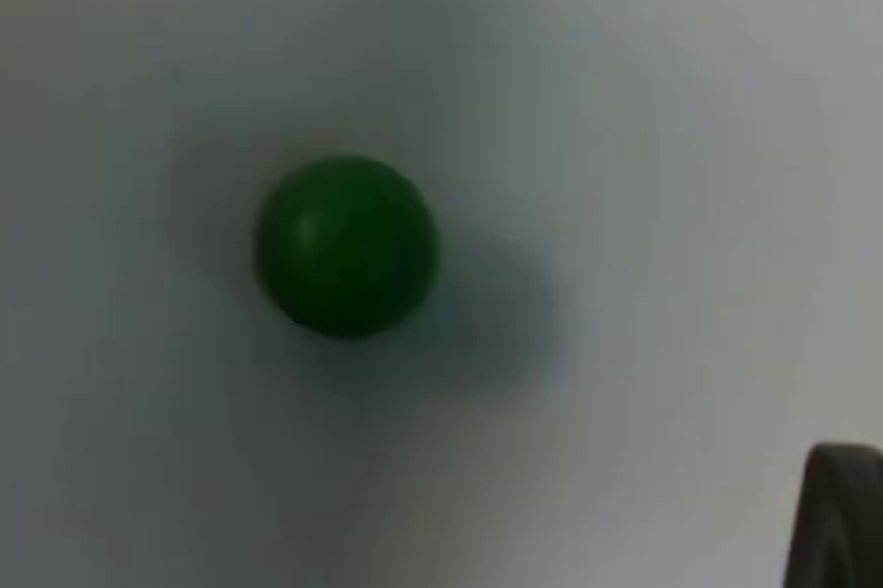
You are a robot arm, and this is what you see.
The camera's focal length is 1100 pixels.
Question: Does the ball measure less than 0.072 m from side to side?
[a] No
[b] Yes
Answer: [b] Yes

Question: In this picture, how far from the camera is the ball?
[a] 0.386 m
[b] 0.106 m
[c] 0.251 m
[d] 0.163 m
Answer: [c] 0.251 m

